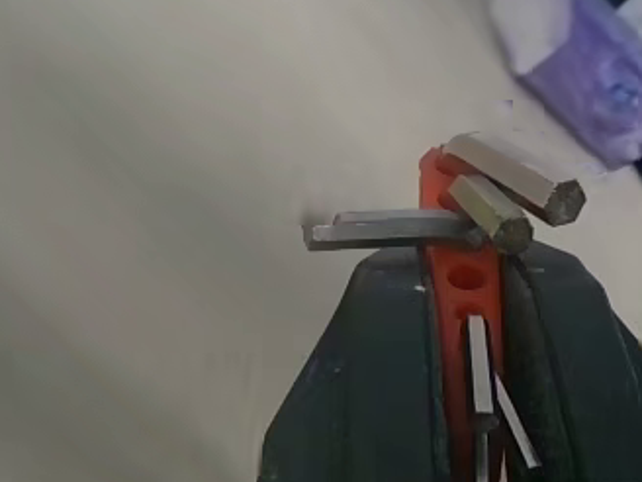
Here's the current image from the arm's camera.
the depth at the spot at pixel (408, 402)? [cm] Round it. 7 cm
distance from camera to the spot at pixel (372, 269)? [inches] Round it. 3 in
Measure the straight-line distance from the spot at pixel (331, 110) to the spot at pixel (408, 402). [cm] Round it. 20 cm
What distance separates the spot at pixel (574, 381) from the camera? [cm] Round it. 7 cm
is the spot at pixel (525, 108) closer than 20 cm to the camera no
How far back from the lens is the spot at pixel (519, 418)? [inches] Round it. 3 in
